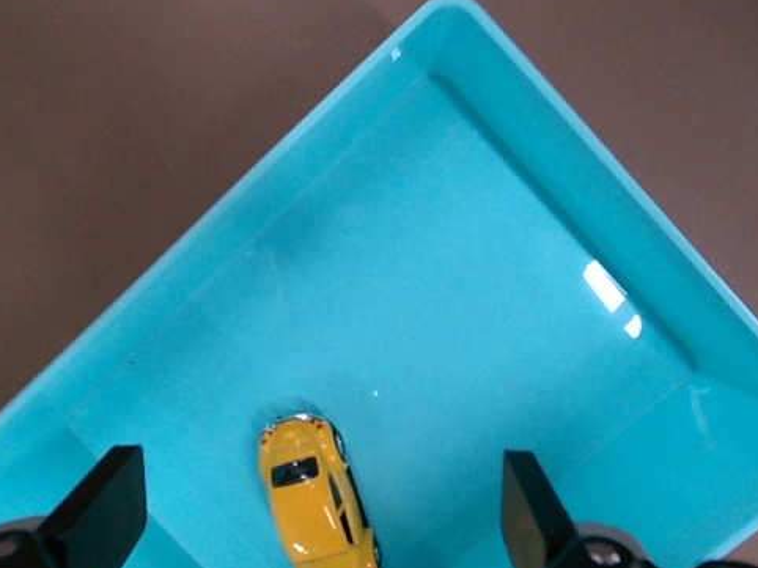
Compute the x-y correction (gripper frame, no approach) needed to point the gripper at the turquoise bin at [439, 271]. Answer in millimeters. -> 52mm to the right and 23mm up
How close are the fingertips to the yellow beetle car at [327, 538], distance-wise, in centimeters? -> 18.9cm
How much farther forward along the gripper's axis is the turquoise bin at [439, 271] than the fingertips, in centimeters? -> 17.6cm
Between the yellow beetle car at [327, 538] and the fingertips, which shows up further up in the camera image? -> the fingertips
